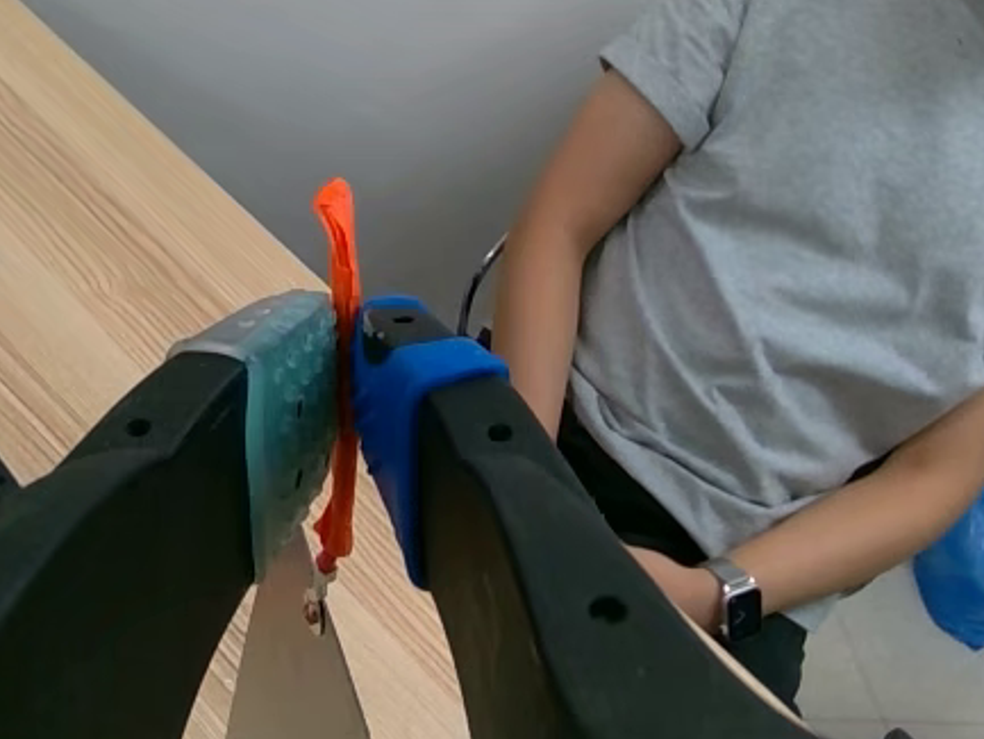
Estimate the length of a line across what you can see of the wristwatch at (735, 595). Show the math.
Physical span ≈ 6.4 cm
Opposite edges: (727, 560), (745, 638)
Span in the image = sqrt((745 - 727)^2 + (638 - 560)^2) = 80 px
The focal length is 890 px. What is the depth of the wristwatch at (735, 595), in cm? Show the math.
Depth = focal length * physical span / span in the image = 890 * 6.4 / 80 = 71.2 cm
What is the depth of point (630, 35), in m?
0.795
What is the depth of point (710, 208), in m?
0.772
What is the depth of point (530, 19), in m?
0.928
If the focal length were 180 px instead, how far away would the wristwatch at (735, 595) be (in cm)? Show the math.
Depth = focal length * physical span / span in the image = 180 * 6.4 / 80 = 14.4 cm
